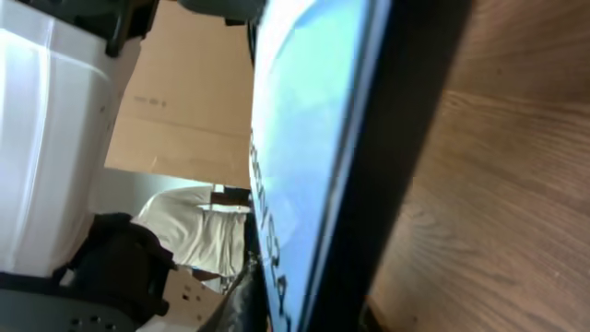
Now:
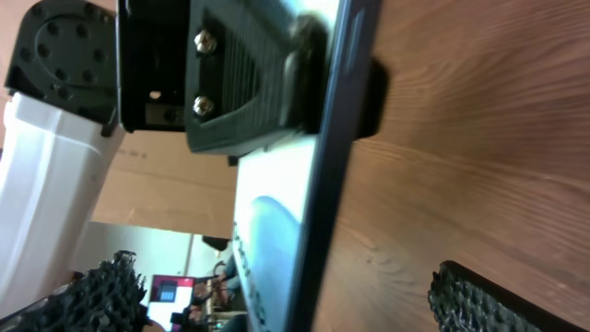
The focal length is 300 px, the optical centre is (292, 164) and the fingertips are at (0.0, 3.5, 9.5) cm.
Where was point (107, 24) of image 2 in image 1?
out of view
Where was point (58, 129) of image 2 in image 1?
[53, 45]
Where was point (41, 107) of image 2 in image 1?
[30, 15]
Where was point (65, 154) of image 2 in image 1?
[67, 80]
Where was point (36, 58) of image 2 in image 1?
out of view
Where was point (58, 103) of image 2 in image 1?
[48, 10]
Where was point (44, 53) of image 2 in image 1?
out of view
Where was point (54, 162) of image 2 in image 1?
[55, 89]
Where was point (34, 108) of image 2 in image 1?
[21, 16]
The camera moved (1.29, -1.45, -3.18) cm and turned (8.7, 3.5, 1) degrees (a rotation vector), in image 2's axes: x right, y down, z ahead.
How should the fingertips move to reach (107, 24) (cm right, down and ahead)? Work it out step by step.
Match in image 1: out of view, so can't triangulate
Depth ≈ 17.1 cm
Right of the camera ≈ -10.7 cm
Down from the camera ≈ -8.1 cm
Offset = (right, down, depth) - fingertips = (-10.7, -8.1, 17.1) - (0.0, 3.5, 9.5) = (-10.7, -11.6, 7.6) cm
Between the fingers? no
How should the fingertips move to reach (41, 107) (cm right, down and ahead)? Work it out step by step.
Match in image 1: (30, 15)
Lens distortion: small
Without the rotation = (30, 15) rotated by (-8.7, -3.5, -1) degrees = (11, 66)
Parallax in y = 66 - 107 = -41 px
Pixels from centre = 66 - 164 = -98 px
Depth = (focal length * move down - pixels from centre * move ahead) / parallax = (300 * (-1.45) - (-98) * (-3.18)) / (-41) = (-435 - 311.64) / (-41) = -746.64 / (-41) = 18.2 cm
Right of the camera ≈ -15.4 cm
Down from the camera ≈ -3.5 cm
Offset = (right, down, depth) - fingertips = (-15.4, -3.5, 18.2) - (0.0, 3.5, 9.5) = (-15.4, -7.0, 8.7) cm
Between the fingers? no
